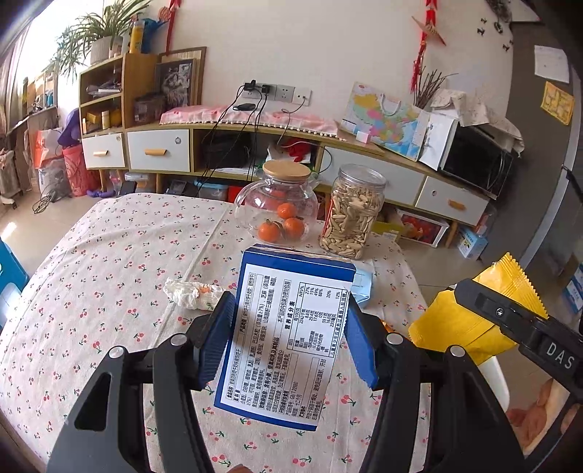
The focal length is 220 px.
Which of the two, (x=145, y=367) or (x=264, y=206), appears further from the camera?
(x=264, y=206)

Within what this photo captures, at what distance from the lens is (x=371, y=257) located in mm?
404

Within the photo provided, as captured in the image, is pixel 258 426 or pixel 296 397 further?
pixel 258 426

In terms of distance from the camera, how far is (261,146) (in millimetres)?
937

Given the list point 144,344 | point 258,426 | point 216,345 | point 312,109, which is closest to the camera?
point 216,345

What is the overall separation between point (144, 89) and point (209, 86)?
356mm

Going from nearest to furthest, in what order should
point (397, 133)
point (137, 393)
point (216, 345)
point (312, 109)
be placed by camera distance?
1. point (137, 393)
2. point (216, 345)
3. point (397, 133)
4. point (312, 109)

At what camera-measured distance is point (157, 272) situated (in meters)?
0.298

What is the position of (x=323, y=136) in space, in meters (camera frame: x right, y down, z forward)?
(0.140, -0.399, 0.791)

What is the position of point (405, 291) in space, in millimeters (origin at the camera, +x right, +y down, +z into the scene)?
(210, 91, 351)

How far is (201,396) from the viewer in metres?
0.181

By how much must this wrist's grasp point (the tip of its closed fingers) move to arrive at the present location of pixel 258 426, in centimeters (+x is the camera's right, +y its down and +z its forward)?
(-2.8, 15.2, 3.6)

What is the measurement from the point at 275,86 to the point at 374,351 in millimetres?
1143

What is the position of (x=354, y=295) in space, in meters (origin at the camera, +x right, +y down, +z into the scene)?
(0.094, 0.076, 0.295)

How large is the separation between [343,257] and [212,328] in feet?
1.117

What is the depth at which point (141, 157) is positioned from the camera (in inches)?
33.35

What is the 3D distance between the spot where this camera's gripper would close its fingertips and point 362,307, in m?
0.217

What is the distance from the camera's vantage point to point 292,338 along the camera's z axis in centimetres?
10.0

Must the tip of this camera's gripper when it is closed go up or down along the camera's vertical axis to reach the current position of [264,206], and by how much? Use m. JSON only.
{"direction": "up", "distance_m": 0.092}

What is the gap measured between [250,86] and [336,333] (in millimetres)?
1072

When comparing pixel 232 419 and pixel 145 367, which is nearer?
pixel 145 367

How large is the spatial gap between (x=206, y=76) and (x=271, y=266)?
1.203 meters

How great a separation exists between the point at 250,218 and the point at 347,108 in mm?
860

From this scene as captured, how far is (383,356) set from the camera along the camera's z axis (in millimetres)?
69

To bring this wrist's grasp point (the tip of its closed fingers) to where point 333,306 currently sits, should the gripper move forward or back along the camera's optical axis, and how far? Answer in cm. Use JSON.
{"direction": "back", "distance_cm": 2.8}

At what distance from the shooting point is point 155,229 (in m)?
0.369

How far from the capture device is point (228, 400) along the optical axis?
0.092m
